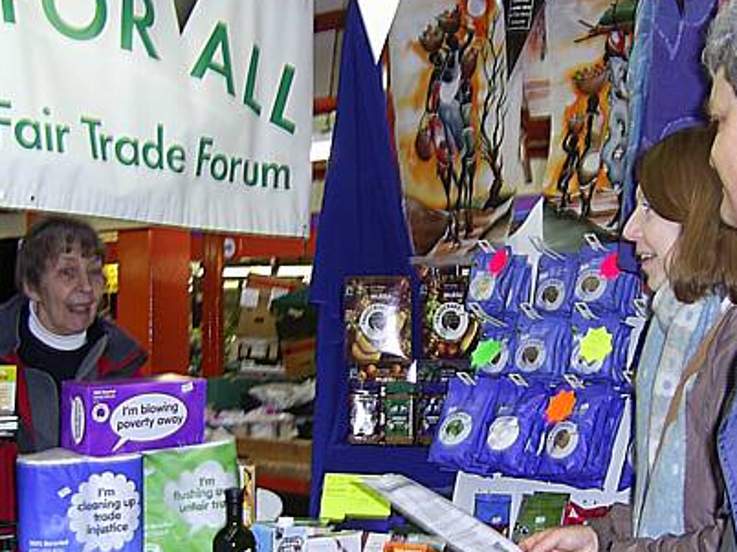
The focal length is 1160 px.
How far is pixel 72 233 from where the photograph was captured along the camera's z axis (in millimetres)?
4480

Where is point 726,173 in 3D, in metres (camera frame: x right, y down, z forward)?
(0.50, -0.14, 1.60)

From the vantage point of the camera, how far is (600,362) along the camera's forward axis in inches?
141

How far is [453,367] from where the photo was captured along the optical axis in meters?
4.15

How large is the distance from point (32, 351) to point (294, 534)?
1644mm

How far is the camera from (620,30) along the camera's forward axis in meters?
4.17

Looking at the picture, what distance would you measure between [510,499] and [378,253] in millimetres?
1071

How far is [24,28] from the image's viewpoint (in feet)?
11.5

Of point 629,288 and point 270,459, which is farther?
point 270,459

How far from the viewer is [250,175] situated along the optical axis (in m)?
4.11

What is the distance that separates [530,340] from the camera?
148 inches

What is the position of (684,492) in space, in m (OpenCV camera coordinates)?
(0.64, 0.44, 2.31)

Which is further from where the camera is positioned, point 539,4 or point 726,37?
point 539,4

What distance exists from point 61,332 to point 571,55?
2.18 meters

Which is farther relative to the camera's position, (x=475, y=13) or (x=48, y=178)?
(x=475, y=13)

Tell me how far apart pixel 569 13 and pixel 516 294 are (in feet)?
3.80

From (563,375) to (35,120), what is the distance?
1.80 metres

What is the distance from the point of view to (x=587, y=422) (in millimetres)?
3541

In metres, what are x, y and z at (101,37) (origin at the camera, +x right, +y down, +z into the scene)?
(-0.84, -0.75, 3.69)

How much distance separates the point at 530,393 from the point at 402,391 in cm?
59

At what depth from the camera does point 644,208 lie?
2.84 meters

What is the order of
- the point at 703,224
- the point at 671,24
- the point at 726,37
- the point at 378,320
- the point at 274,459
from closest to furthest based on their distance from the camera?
the point at 726,37
the point at 703,224
the point at 671,24
the point at 378,320
the point at 274,459

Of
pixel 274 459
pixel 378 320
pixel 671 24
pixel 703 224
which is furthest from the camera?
pixel 274 459
